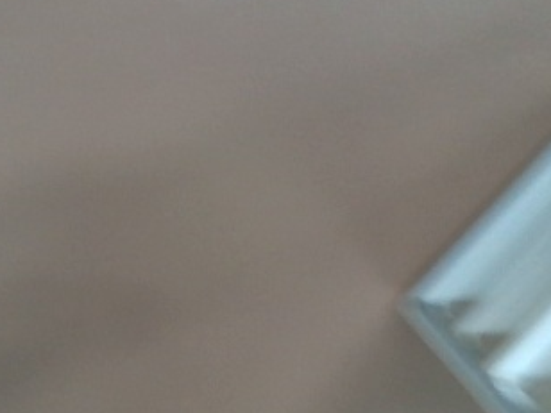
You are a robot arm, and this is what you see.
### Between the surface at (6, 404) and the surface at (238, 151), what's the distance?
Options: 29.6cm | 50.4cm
29.6cm

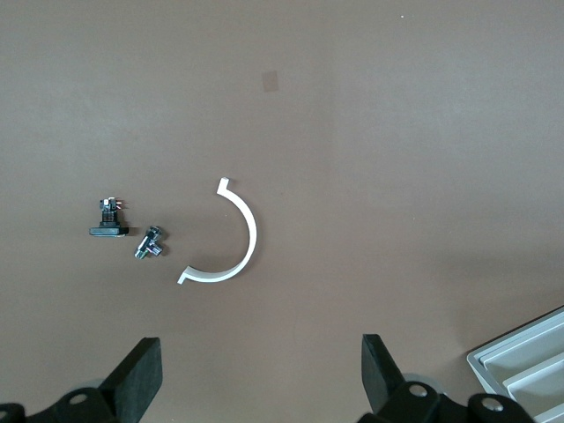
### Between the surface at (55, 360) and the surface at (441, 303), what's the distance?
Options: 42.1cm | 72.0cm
72.0cm

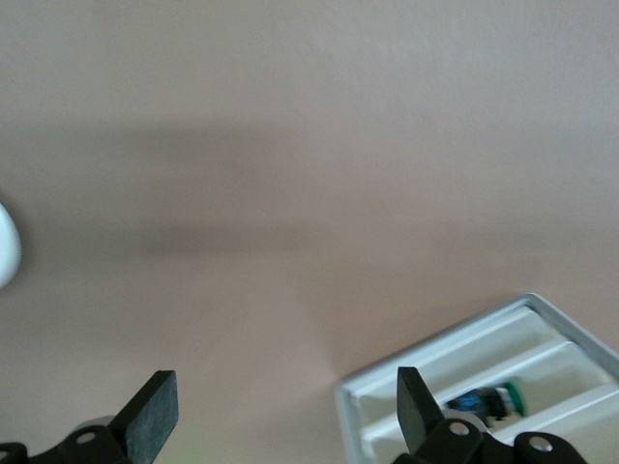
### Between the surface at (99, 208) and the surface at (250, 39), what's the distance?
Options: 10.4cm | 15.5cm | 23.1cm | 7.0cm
23.1cm

